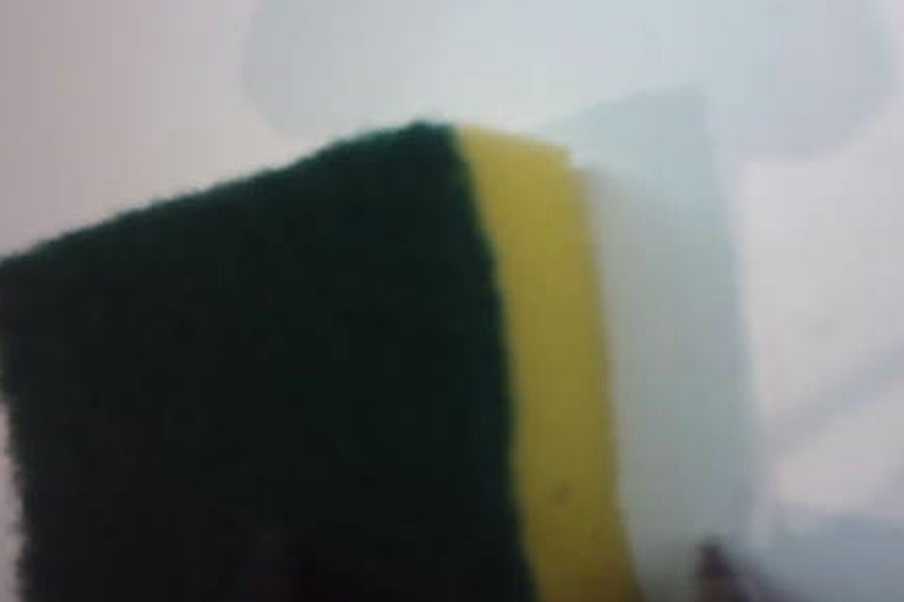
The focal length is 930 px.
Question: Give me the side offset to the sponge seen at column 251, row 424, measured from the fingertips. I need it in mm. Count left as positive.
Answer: 25

